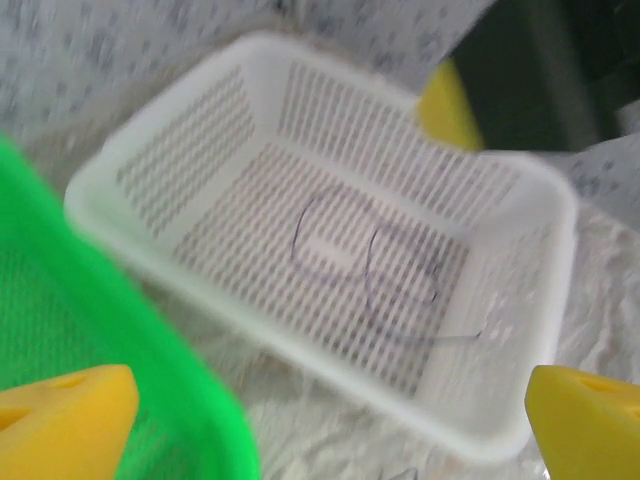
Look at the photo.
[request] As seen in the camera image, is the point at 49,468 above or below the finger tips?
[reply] The point at 49,468 appears below the finger tips in the camera image.
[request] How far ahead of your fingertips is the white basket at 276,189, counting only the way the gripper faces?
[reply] Around 33.0cm to go.
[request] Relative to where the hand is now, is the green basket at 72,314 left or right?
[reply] Left, as far as I can tell.
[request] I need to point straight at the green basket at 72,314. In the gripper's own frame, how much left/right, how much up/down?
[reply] It's 21.4cm left and 12.3cm down.
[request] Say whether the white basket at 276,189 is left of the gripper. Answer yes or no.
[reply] yes
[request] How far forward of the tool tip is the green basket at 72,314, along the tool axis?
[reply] Close to 19.4cm.
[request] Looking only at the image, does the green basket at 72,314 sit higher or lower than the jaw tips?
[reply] In the image, the green basket at 72,314 appears higher than the jaw tips.
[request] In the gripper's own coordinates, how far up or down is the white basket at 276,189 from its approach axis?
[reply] You'd move 5.9cm down.
